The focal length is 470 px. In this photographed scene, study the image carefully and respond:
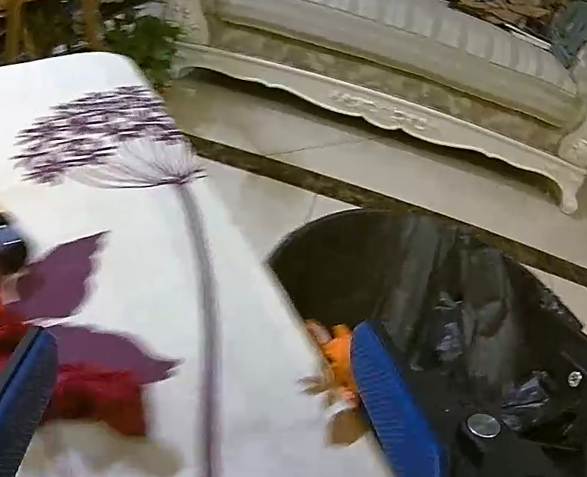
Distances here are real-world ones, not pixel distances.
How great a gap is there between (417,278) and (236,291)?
9.39 inches

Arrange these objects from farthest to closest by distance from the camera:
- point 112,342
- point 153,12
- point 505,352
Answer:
point 153,12 > point 505,352 > point 112,342

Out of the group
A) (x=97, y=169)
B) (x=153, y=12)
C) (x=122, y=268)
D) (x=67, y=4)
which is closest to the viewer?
(x=122, y=268)

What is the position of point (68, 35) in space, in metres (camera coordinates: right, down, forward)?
(-0.630, -0.588, 1.135)

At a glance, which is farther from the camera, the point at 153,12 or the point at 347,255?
the point at 153,12

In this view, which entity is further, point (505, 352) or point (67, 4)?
point (67, 4)

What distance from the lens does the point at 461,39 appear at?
51.24 inches

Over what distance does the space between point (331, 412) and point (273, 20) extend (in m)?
1.416

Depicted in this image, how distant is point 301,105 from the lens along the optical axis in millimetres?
1671

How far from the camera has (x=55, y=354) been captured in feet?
0.339

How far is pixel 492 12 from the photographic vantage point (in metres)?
1.403

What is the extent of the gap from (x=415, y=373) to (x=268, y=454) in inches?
3.27

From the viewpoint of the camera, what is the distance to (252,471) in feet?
0.490

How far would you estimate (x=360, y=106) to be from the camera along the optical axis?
4.979 feet

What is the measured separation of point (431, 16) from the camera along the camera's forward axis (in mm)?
1324

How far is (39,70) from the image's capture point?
32.6 cm

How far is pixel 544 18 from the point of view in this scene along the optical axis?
1462 millimetres

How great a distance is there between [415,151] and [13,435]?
1643 millimetres

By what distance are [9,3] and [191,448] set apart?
116.4 cm

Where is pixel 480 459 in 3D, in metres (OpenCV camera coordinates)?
(0.035, 0.038, 0.071)

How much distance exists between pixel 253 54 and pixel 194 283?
1.439 m

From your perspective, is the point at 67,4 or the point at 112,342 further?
the point at 67,4

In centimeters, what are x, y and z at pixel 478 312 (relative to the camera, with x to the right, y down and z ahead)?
(16.6, 6.6, 38.9)
